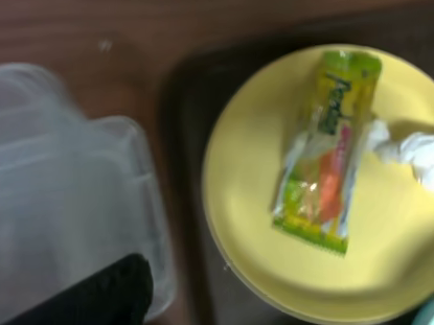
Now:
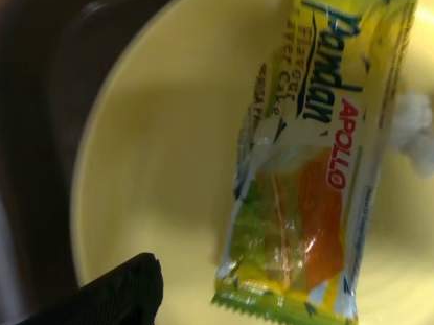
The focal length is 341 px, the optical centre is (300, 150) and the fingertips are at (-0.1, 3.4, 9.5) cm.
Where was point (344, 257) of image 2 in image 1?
[341, 205]
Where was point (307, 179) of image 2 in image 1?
[323, 163]
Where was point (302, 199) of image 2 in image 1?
[320, 174]
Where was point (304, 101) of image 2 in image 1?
[322, 124]
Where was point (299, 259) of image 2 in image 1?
[318, 206]
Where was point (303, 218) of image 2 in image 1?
[320, 184]
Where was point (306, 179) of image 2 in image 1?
[322, 163]
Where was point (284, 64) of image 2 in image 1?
[313, 104]
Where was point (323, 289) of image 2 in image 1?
[330, 223]
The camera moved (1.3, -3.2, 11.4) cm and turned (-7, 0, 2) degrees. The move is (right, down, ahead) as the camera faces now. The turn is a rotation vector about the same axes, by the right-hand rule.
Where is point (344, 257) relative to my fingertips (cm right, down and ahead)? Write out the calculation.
Same point in image 1: (341, 205)
Lens distortion: small
Without the rotation = (341, 205) rotated by (7, 0, -2) degrees = (342, 161)
Disparity in y = 161 - 257 = -96 px
Pixels from centre = 161 - 150 = 11 px
Depth = (focal length · move down - pixels from centre · move ahead) / disparity = (341 · (-3.2) - 11 · 11.4) / (-96) = (-1091.2 - 125.4) / (-96) = -1216.6 / (-96) = 12.7 cm
Right of the camera = (x - centre x) · depth / focal length = (344 - 300) · 12.7 / 341 = 1.6 cm
Down from the camera = (y - centre y) · depth / focal length = (257 - 150) · 12.7 / 341 = 4.0 cm
From the fingertips = (right, down, depth) - fingertips = (1.6, 4.0, 12.7) - (-0.1, 3.4, 9.5) = (1.7, 0.6, 3.2) cm
Between the fingers? no
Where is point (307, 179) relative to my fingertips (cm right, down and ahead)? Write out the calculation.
Same point in image 1: (323, 163)
Lens distortion: small
Without the rotation = (323, 163) rotated by (7, 0, -2) degrees = (323, 120)
Disparity in y = 120 - 179 = -59 px
Pixels from centre = 120 - 150 = -30 px
Depth = (focal length · move down - pixels from centre · move ahead) / disparity = (341 · (-3.2) - (-30) · 11.4) / (-59) = (-1091.2 - (-342)) / (-59) = -749.2 / (-59) = 12.7 cm
Right of the camera = (x - centre x) · depth / focal length = (307 - 300) · 12.7 / 341 = 0.3 cm
Down from the camera = (y - centre y) · depth / focal length = (179 - 150) · 12.7 / 341 = 1.1 cm
From the fingertips = (right, down, depth) - fingertips = (0.3, 1.1, 12.7) - (-0.1, 3.4, 9.5) = (0.4, -2.3, 3.2) cm
Between the fingers? no
